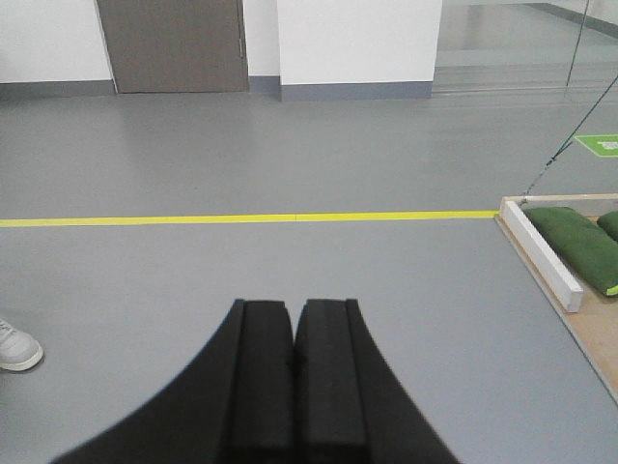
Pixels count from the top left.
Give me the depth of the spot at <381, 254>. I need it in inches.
63.5
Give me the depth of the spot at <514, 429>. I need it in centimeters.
105.0
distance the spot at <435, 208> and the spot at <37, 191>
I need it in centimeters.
169.2
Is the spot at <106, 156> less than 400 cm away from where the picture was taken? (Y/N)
Y.
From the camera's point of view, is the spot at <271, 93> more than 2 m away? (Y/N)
Y.
